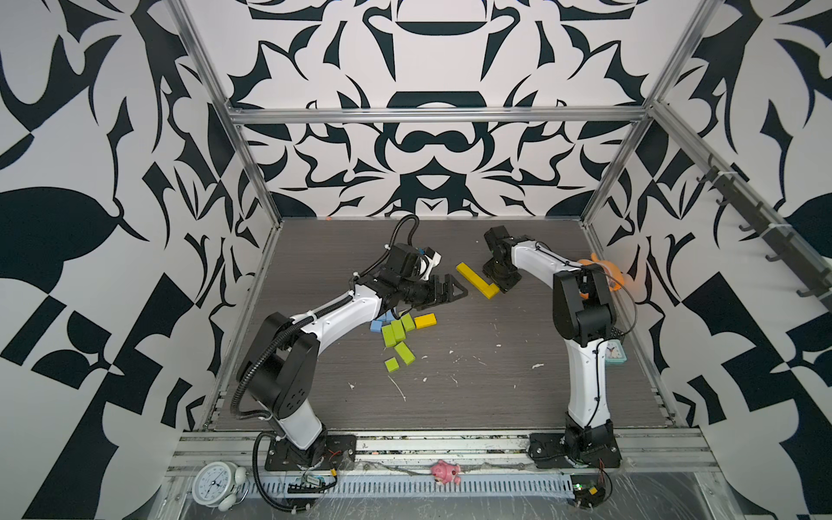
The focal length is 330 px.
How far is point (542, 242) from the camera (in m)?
0.78
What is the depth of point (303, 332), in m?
0.48
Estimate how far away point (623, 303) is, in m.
1.07
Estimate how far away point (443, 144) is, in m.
1.03
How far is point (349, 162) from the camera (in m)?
1.09
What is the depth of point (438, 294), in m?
0.75
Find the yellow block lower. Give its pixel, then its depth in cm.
(421, 322), 95.7 cm
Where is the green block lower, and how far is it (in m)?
(401, 349), 0.902 m
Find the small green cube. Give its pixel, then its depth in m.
(391, 363), 0.880 m
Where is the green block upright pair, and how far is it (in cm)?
(392, 333), 93.1 cm
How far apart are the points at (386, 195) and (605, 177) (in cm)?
75.8
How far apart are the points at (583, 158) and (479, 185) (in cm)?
34.4
